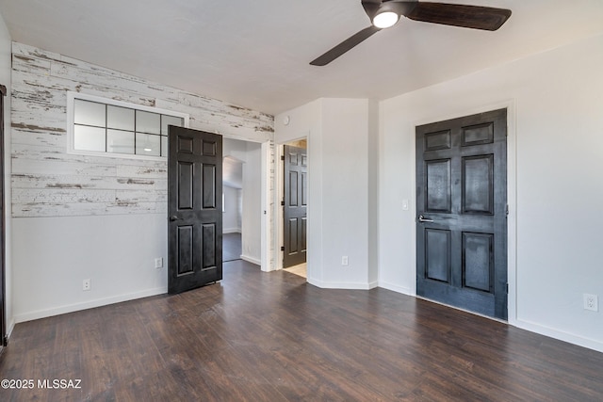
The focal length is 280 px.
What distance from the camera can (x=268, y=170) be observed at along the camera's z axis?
459 cm

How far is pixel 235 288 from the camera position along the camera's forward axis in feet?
12.2

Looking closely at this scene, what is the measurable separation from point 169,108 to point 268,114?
1.55 meters

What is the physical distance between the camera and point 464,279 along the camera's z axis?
120 inches

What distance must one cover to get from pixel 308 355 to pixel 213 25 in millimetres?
2727

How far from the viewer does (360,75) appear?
307 cm

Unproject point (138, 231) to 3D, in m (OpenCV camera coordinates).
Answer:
(-1.95, 0.36, 3.32)

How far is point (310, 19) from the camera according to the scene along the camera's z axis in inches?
83.7

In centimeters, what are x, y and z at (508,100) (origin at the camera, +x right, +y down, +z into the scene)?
(204, -99, 275)

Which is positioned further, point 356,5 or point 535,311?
point 535,311

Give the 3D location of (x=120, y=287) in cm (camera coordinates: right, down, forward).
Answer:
(-208, 99, 319)

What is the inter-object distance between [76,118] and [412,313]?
4135mm

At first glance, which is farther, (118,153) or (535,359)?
(118,153)

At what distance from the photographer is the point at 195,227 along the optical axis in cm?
366

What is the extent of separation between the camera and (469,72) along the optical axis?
2967 millimetres

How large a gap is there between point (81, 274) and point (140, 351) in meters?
1.35

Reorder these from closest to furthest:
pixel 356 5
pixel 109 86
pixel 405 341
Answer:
pixel 356 5, pixel 405 341, pixel 109 86

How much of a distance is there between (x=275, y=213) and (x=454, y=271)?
2.68m

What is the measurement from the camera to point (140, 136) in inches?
133

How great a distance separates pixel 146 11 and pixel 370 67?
2.03m

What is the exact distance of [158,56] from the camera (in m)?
2.76

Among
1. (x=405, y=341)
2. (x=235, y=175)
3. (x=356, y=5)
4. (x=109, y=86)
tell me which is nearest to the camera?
(x=356, y=5)

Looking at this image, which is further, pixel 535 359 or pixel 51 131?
pixel 51 131
